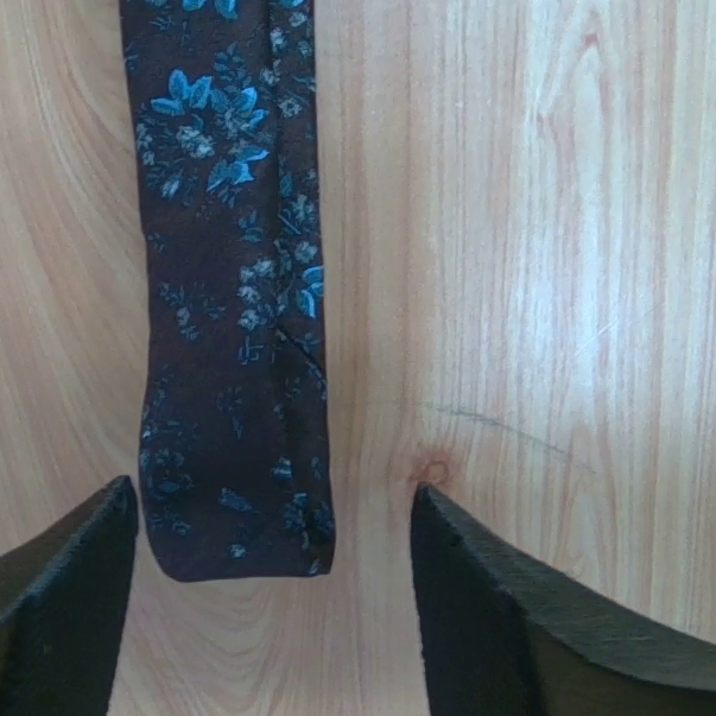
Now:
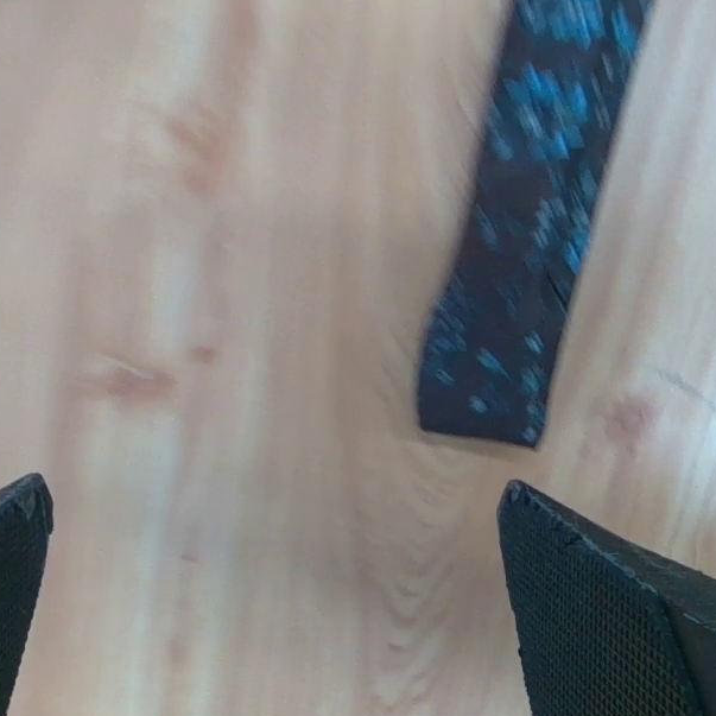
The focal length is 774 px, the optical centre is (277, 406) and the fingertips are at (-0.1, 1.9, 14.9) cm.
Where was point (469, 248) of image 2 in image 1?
[165, 338]
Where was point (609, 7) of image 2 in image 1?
out of view
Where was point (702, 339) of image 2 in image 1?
[491, 358]
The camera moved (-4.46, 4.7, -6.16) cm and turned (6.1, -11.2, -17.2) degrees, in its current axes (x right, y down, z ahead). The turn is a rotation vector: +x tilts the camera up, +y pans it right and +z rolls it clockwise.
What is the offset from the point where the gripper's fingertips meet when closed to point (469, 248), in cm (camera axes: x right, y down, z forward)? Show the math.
In image 1: (165, 338)
Lens distortion: small
Corrected for the turn = (165, 338) rotated by (-6.1, 11.2, 17.2) degrees = (328, 413)
Parallax in y = 413 − 248 = 165 px
Pixels from centre = 413 − 406 = 7 px
Depth = (focal length × move down − pixels from centre × move ahead) / parallax = (774 × 4.7 − 7 × (-6.16)) / 165 = (3637.8 − (-43.12)) / 165 = 3680.92 / 165 = 22.3 cm
Right of the camera = (x − centre x) × depth / focal length = (469 − 277) × 22.3 / 774 = 5.5 cm
Down from the camera = (y − centre y) × depth / focal length = (248 − 406) × 22.3 / 774 = -4.6 cm
Offset = (right, down, depth) − fingertips = (5.5, -4.6, 22.3) − (-0.1, 1.9, 14.9) = (5.6, -6.5, 7.4) cm
Would closing now pinch that exact spot? no
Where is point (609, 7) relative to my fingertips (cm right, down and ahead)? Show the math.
In image 1: out of view, so can't triangulate
Depth ≈ 21.9 cm
Right of the camera ≈ 9.5 cm
Down from the camera ≈ -11.4 cm
Offset = (right, down, depth) − fingertips = (9.5, -11.4, 21.9) − (-0.1, 1.9, 14.9) = (9.6, -13.3, 7.0) cm
Would closing now pinch that exact spot? no
